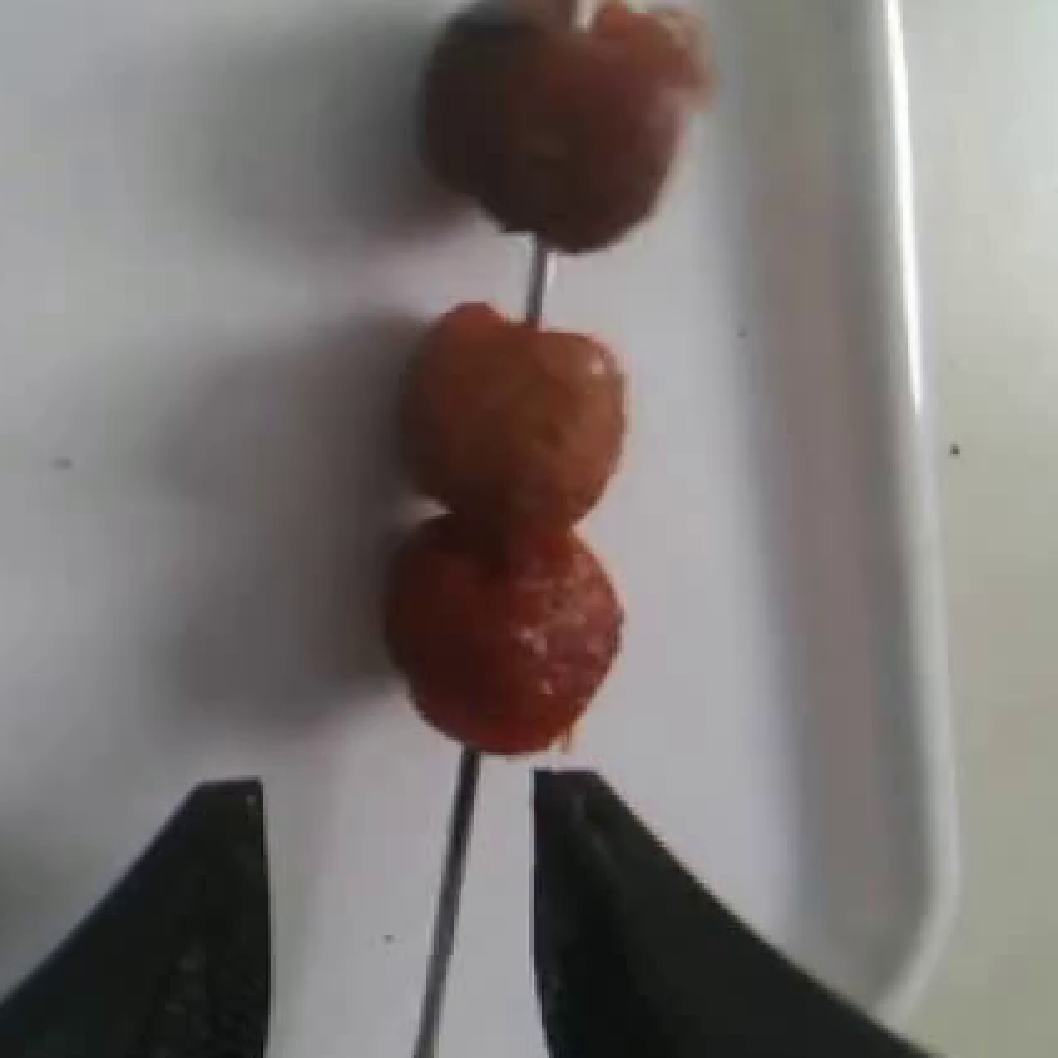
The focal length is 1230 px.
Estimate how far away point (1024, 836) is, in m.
0.200
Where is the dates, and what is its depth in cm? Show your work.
Pixel: (510, 417)
Edges: (403, 396), (619, 461)
Span in pixels = sqrt((619 - 403)^2 + (461 - 396)^2) = 226 px
Real span ≈ 2.3 cm
Depth = focal length * real span / span in pixels = 1230 * 2.3 / 226 = 12.5 cm
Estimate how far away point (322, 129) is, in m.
0.125
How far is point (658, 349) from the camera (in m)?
0.148
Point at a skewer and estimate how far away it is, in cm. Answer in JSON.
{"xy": [445, 936], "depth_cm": 15.5}
